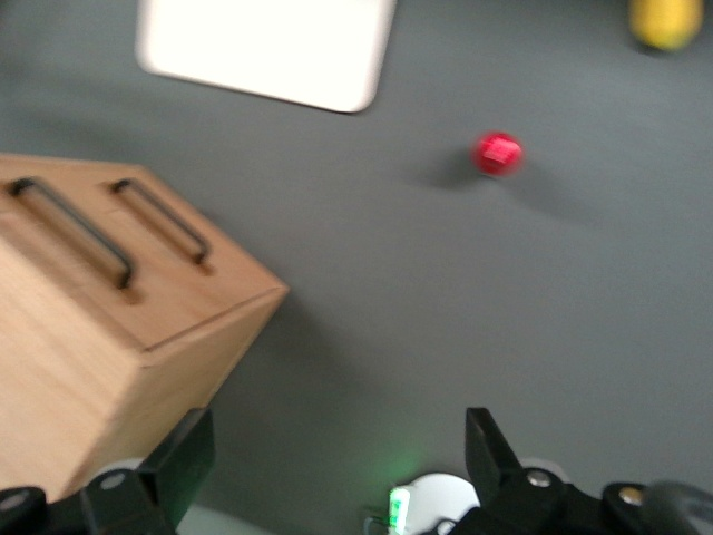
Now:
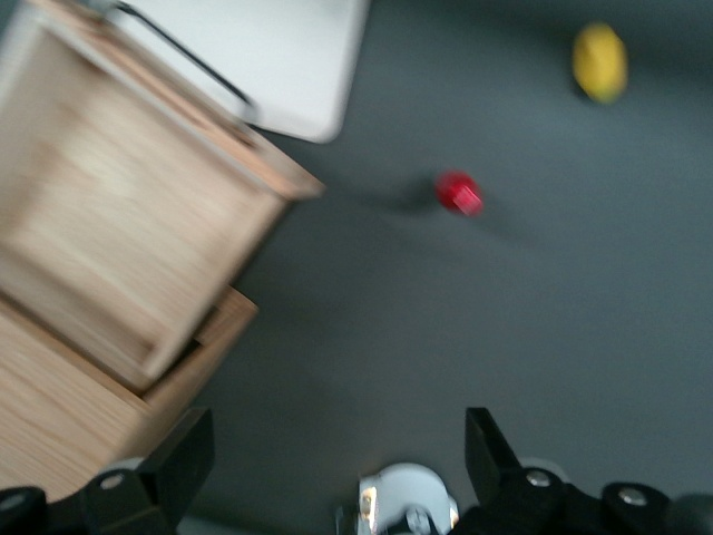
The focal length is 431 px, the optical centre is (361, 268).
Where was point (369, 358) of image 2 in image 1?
[404, 350]
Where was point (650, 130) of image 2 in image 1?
out of view
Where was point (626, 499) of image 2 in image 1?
on the gripper
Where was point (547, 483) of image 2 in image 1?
on the gripper
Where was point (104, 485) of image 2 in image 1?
on the gripper
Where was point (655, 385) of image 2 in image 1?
out of view
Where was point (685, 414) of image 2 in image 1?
out of view
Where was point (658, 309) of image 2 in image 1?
out of view
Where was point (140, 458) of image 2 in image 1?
on the gripper
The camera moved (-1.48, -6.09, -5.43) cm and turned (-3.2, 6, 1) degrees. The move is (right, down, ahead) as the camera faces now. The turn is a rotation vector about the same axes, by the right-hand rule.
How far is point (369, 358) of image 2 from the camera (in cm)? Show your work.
Same point in image 1: (404, 350)
Lens distortion: small
Without the rotation = (404, 350) rotated by (3.2, -6, -1) degrees = (360, 325)
Disparity in y = 325 - 358 = -33 px
Pixels from centre = 325 - 268 = 57 px
Depth = (focal length * move down - pixels from centre * move ahead) / disparity = (431 * (-6.09) - 57 * (-5.43)) / (-33) = (-2624.79 - (-309.51)) / (-33) = -2315.28 / (-33) = 70.2 cm
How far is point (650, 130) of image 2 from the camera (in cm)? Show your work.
Same point in image 1: out of view, so can't triangulate
Depth by eye: about 58.6 cm
